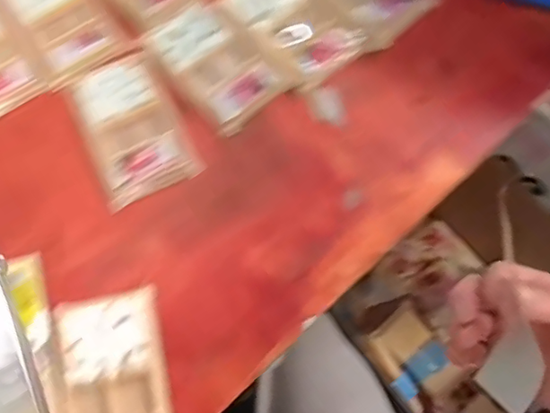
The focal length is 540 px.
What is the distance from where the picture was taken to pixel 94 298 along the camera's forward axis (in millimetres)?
432

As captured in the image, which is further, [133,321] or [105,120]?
[105,120]

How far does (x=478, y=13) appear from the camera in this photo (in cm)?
52.1

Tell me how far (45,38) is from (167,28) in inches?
4.64

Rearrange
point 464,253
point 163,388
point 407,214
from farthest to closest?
point 464,253 → point 407,214 → point 163,388

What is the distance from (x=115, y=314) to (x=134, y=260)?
50mm

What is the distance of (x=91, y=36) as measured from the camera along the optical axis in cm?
51.2

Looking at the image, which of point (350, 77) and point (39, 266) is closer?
point (39, 266)

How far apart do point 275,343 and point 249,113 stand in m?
0.204

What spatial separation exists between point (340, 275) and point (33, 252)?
255 millimetres

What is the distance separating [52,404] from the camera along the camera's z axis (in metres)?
0.391

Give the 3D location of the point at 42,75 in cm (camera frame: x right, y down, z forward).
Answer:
(-21.8, -12.3, 49.7)

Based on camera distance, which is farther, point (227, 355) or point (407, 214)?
point (407, 214)

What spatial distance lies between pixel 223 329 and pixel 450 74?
301mm

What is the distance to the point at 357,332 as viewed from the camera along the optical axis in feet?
2.902

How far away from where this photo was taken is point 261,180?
47.8 cm

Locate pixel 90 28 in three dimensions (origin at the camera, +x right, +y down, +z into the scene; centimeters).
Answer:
(-17.8, -17.2, 51.4)

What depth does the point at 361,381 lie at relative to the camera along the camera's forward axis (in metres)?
0.598

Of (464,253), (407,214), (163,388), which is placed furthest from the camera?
(464,253)

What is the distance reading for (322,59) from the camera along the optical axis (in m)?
0.505

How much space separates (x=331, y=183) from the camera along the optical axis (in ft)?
1.559

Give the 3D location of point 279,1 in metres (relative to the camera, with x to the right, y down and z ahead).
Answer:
(0.004, -0.194, 0.517)

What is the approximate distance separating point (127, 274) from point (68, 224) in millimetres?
68
